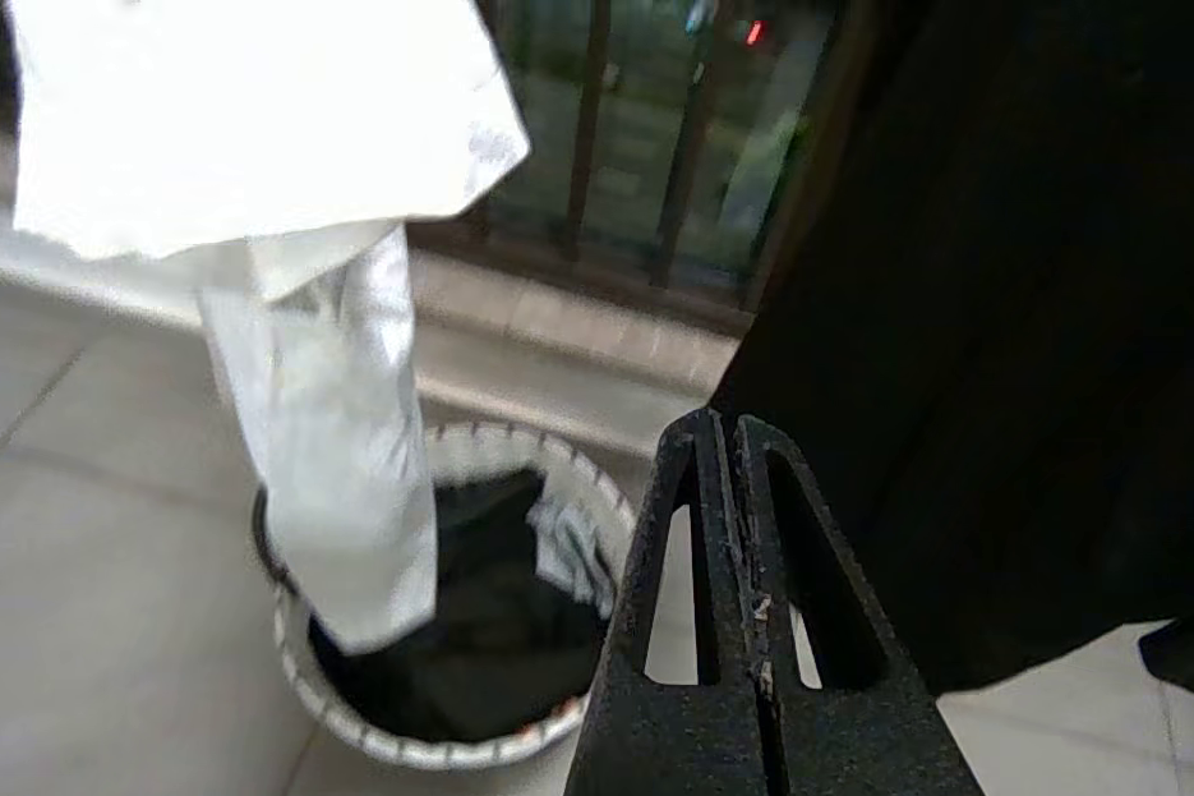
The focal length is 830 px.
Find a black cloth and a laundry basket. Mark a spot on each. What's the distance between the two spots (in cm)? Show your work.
Black cloth: at (491, 666), depth ≈ 79.6 cm
Laundry basket: at (484, 449), depth ≈ 93.7 cm
Offset across the image ≈ 21.4 cm
Depth offset = 93.7 - 79.6 = 14.1 cm
Straight-line distance = √(offset across the image² + depth offset²) = √(21.4² + 14.1²) = 25.6 cm
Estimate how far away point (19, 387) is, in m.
1.25
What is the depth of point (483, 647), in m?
0.82
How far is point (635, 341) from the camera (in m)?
1.12
